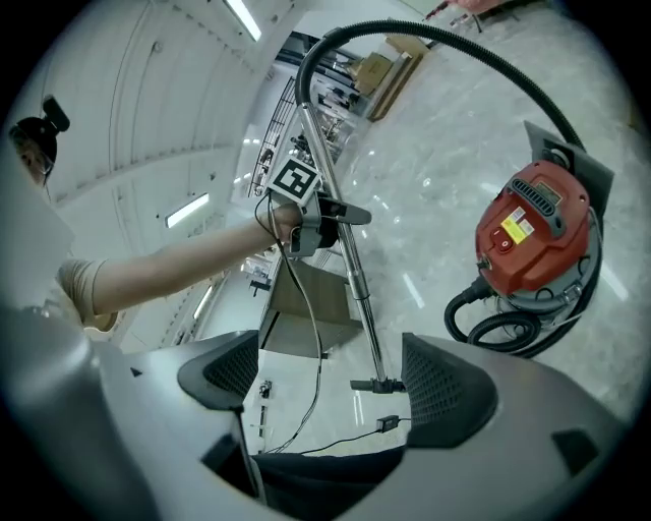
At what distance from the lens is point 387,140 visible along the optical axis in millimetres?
1830

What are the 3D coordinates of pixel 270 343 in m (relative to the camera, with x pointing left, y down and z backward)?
(0.475, 0.700, -1.175)

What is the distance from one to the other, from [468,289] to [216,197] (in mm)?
4705

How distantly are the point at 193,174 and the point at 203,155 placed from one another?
43.1 centimetres

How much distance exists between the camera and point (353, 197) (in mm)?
2401

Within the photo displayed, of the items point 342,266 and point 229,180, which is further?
point 229,180

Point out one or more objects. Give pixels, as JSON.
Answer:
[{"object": "red canister vacuum cleaner", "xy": [534, 229]}, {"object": "metal wand", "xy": [356, 285]}]

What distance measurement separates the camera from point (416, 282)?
33.73 inches

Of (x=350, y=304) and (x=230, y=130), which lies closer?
(x=350, y=304)

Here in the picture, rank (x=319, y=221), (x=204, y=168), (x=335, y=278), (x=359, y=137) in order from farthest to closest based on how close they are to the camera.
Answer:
(x=359, y=137) > (x=204, y=168) > (x=335, y=278) > (x=319, y=221)

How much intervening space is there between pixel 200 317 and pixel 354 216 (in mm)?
5847

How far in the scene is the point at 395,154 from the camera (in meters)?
1.531

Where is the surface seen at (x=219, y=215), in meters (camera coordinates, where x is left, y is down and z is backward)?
(3.032, -1.303, -3.764)

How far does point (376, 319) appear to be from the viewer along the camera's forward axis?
106.7cm

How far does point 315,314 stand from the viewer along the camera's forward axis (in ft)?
3.117

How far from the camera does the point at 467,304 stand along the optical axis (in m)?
0.529

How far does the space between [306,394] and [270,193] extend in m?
2.265

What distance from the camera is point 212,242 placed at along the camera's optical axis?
0.728 ft
